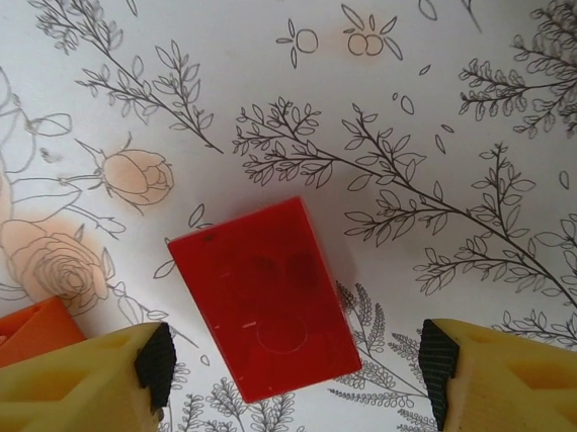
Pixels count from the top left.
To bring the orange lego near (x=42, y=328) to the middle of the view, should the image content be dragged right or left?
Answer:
right
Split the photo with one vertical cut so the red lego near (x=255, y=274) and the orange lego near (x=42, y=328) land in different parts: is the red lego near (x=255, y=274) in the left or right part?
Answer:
right
